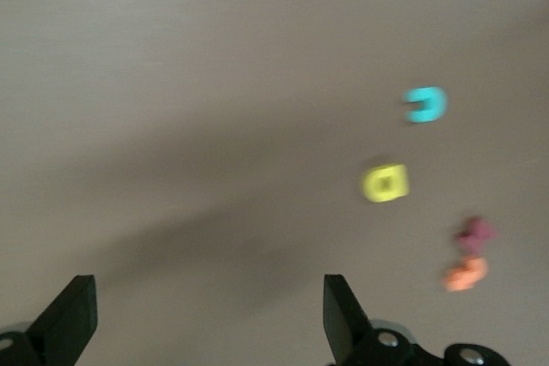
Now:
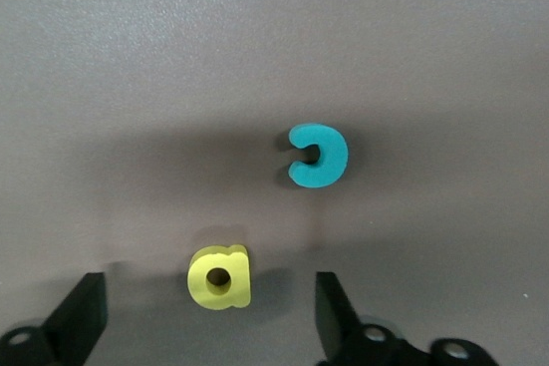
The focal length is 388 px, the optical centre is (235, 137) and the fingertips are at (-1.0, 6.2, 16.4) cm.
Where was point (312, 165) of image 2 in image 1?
[423, 110]
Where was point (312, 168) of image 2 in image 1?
[424, 111]
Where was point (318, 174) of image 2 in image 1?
[428, 113]
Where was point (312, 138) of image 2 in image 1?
[421, 96]
